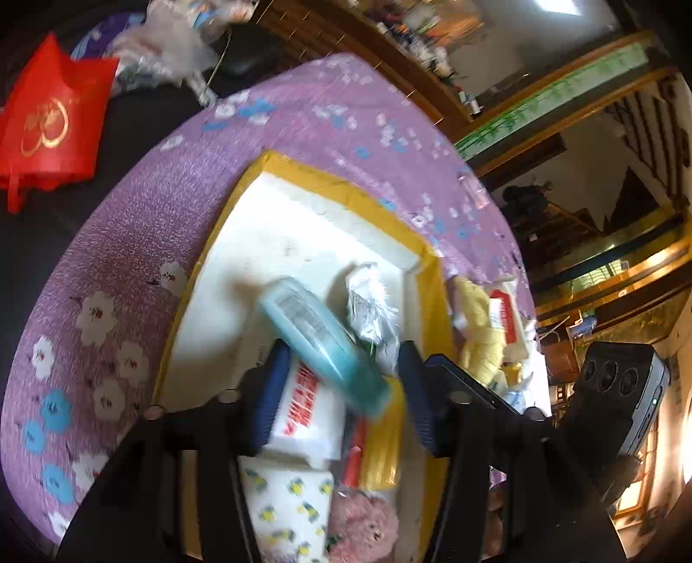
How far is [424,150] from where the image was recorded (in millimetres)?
478

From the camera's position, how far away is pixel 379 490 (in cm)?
13.1

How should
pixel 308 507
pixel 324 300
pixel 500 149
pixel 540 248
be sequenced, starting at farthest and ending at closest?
pixel 540 248
pixel 500 149
pixel 324 300
pixel 308 507

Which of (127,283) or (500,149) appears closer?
(127,283)

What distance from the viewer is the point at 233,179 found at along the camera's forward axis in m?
0.163

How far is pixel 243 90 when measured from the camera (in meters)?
0.199

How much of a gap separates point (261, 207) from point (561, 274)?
2.488 m

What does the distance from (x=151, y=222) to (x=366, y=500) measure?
8.00 inches

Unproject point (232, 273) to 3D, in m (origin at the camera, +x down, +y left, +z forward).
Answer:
(-0.006, 0.064, 0.145)

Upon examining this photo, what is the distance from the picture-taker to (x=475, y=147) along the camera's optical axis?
1192 millimetres

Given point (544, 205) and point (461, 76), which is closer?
point (461, 76)

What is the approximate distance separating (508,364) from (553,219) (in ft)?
11.639

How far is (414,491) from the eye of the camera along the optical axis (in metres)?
0.150

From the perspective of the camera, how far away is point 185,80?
0.503m

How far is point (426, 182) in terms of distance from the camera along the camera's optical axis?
409 mm

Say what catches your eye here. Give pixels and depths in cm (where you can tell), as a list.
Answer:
- pink plush (363, 529)
- yellow pack (383, 446): 14.3 cm
- bee-print cloth (286, 507): 9.0 cm
- teal packet (325, 342): 11.9 cm
- red bag (52, 121)
- white foam box (277, 243): 17.5 cm

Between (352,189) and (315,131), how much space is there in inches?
4.42

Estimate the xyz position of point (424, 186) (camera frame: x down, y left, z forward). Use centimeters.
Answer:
(-15.4, -13.0, 39.3)
